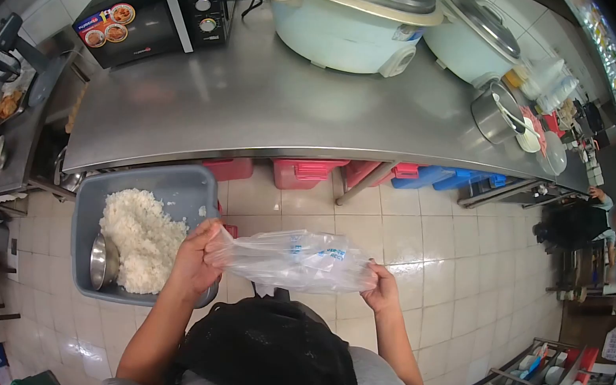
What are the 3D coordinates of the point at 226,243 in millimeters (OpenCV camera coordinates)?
(-121, 75, 343)

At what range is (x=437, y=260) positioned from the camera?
4.655 feet

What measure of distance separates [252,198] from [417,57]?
1083 mm

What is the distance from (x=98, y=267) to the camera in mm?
513

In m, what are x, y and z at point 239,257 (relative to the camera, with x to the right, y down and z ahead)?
(-0.104, 0.100, 0.355)

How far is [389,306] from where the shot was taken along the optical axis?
17.06 inches

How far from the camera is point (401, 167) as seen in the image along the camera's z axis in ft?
3.100

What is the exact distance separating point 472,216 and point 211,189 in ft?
5.964

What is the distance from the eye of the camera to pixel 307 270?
15.24 inches

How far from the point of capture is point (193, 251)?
31.4 cm

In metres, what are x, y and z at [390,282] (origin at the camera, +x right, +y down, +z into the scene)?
(0.171, 0.178, 0.453)

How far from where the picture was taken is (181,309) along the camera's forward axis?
0.926 ft

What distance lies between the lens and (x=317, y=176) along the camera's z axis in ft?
2.882

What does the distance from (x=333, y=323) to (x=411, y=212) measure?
842 mm

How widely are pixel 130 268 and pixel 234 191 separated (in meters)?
0.865

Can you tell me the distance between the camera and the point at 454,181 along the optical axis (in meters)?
1.455

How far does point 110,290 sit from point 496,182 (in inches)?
68.81
